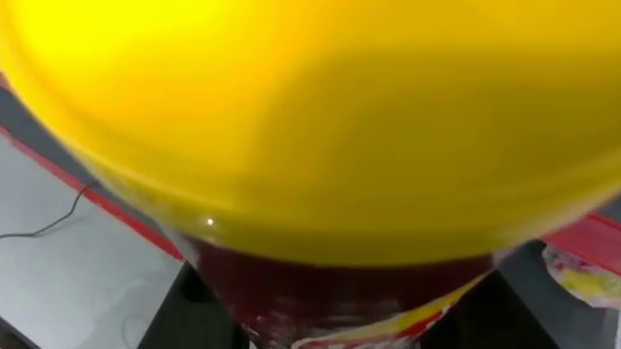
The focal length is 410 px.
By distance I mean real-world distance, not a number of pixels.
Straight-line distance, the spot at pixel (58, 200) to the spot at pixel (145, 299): 0.51 meters.
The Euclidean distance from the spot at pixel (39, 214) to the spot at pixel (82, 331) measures 0.46 meters.
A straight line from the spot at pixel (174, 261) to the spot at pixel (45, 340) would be 0.43 meters long.
